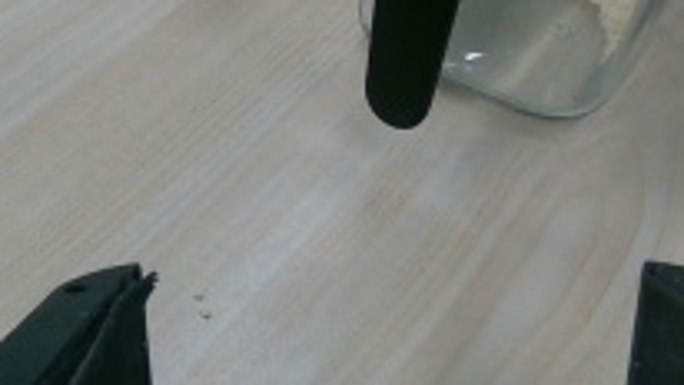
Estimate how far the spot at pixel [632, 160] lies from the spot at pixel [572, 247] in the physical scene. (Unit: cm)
~3.4 centimetres
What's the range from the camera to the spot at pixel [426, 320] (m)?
~0.152 metres
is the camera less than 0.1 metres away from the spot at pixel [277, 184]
no
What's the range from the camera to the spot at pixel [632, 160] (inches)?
~7.2 inches
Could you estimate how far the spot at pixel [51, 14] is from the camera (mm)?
~212 millimetres
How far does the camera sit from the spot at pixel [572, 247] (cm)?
~16.6 centimetres
